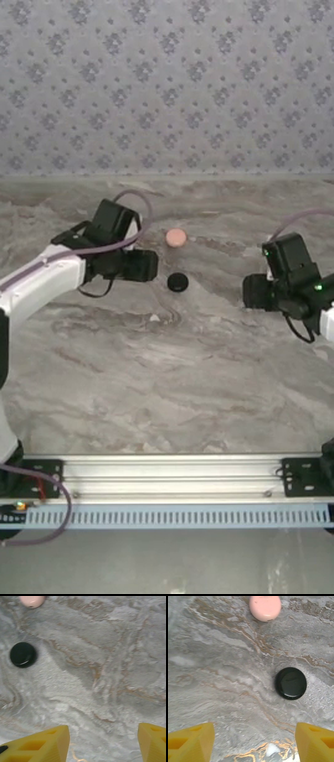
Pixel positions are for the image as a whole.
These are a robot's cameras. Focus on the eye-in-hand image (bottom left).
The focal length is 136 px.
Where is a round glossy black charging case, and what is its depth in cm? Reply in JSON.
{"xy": [23, 654], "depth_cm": 24.1}
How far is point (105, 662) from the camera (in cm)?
24.0
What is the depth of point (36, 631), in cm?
26.6
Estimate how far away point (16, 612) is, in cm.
27.9
